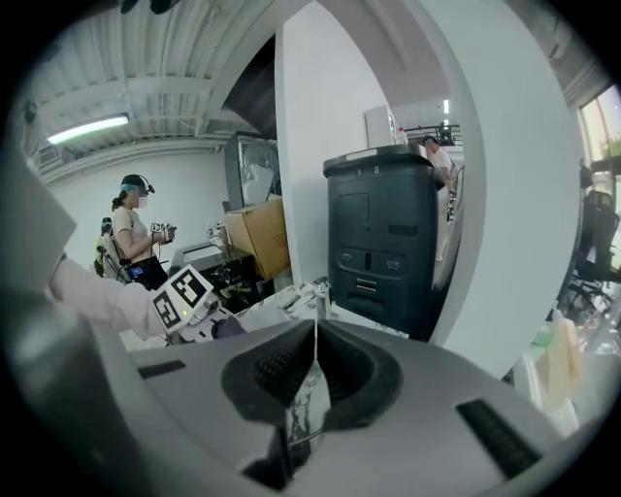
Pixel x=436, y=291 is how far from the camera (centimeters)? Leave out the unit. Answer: 82.5
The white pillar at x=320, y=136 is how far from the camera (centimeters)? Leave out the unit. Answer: 86.2
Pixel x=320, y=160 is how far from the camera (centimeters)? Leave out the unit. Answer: 90.0
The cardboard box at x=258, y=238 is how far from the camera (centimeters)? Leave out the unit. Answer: 82.1
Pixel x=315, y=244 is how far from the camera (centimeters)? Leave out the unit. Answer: 98.6
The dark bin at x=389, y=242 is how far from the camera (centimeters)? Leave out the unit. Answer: 59.2
